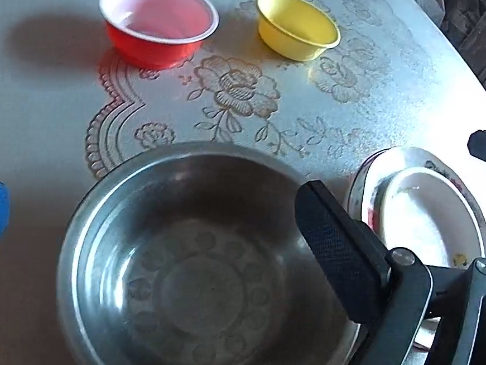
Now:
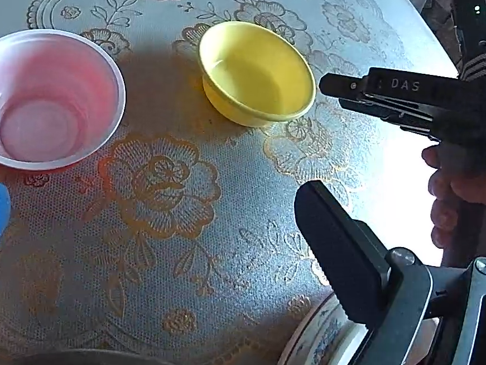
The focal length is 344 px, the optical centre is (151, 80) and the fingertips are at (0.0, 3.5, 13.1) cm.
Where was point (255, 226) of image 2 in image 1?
[308, 118]
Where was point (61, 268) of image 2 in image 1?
[172, 126]
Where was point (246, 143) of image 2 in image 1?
[294, 70]
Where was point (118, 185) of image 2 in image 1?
[210, 82]
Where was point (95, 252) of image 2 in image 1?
[198, 119]
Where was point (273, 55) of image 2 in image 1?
[309, 14]
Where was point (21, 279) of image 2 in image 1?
[142, 133]
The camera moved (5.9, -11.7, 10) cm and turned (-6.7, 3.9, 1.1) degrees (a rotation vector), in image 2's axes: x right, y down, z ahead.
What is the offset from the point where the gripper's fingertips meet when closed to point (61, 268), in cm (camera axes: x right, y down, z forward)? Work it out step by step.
Same point in image 1: (172, 126)
Lens distortion: too large to triangulate
Depth ≈ 19.7 cm
Right of the camera ≈ -5.9 cm
Down from the camera ≈ 12.3 cm
From the fingertips = (right, down, depth) − fingertips = (-5.9, 12.3, 19.7) − (0.0, 3.5, 13.1) = (-5.9, 8.8, 6.6) cm
Would closing now pinch that exact spot? no
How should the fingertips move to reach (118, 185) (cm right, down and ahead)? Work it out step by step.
Same point in image 1: (210, 82)
Lens distortion: small
Without the rotation = (210, 82) rotated by (6.7, -3.9, -1.1) degrees = (186, 41)
Disparity in y = 41 − 185 = -144 px
Pixels from centre = 41 − 80 = -39 px
Depth = (focal length × move down − pixels from centre × move ahead) / disparity = (344 × (-11.7) − (-39) × 10) / (-144) = (-4024.8 − (-390)) / (-144) = -3634.8 / (-144) = 25.2 cm
Right of the camera ≈ -2.5 cm
Down from the camera ≈ 7.9 cm
From the fingertips = (right, down, depth) − fingertips = (-2.5, 7.9, 25.2) − (0.0, 3.5, 13.1) = (-2.5, 4.4, 12.1) cm
Would closing now pinch that exact spot? no
